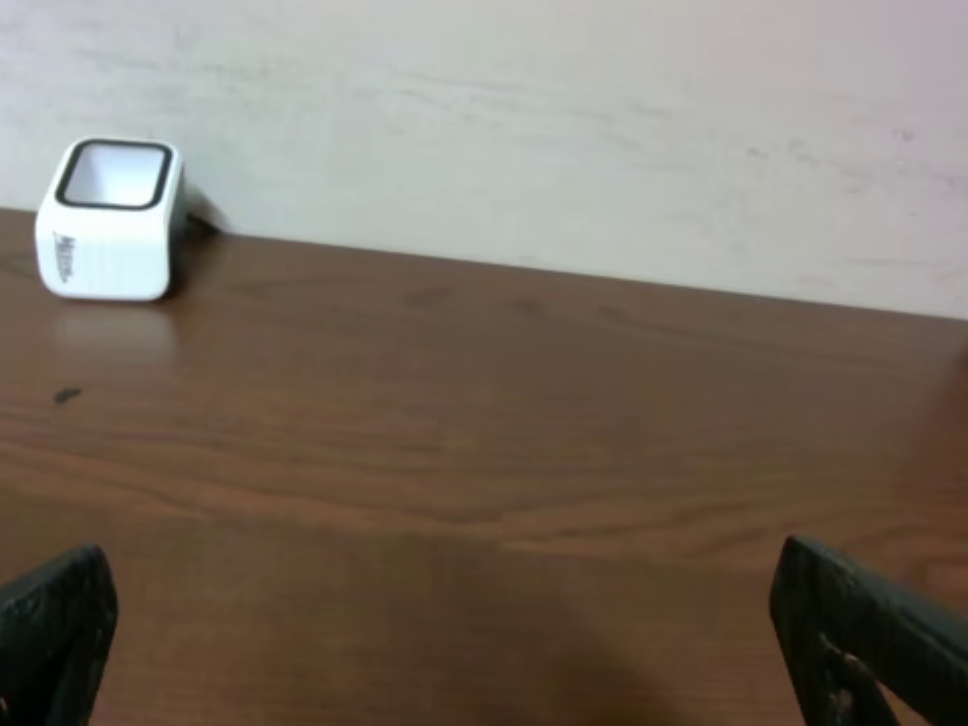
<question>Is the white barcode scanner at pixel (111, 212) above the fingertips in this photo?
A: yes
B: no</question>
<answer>A</answer>
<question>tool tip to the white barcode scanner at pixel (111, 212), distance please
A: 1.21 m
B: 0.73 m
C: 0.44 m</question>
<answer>C</answer>
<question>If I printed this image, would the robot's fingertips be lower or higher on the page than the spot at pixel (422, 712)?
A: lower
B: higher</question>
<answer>B</answer>
